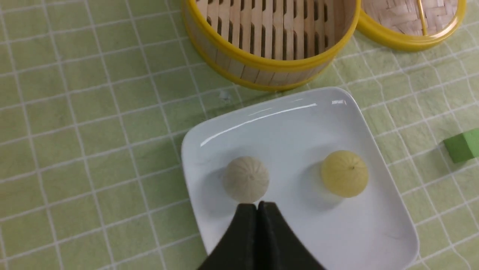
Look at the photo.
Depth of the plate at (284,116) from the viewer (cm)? 42.8 cm
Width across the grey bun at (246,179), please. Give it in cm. 5.2 cm
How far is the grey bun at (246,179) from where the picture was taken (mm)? 364 mm
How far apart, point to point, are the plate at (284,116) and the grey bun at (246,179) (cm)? 10.9 cm
